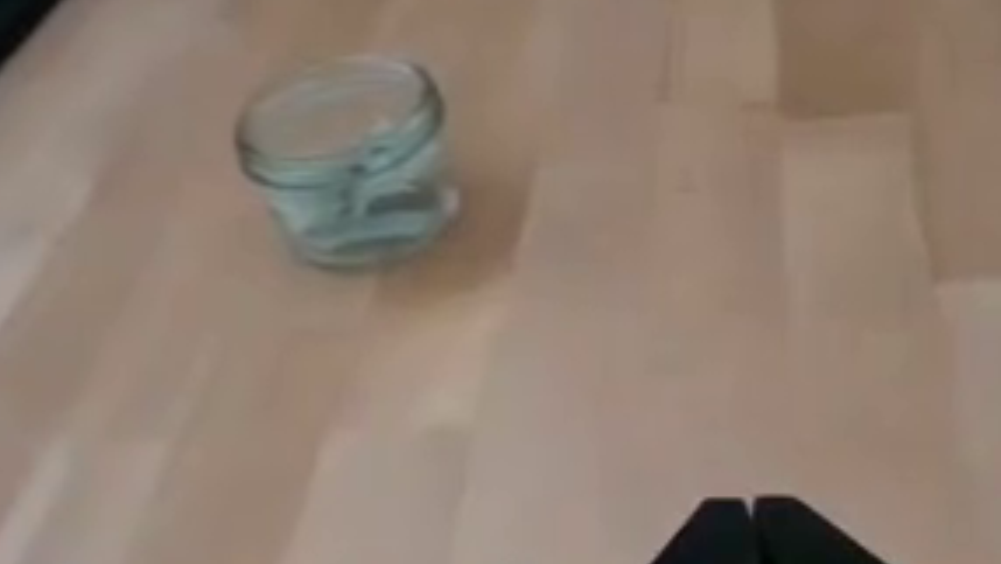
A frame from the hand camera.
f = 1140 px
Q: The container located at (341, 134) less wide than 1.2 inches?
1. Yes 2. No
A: 2.
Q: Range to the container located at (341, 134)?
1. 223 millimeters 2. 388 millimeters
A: 2.
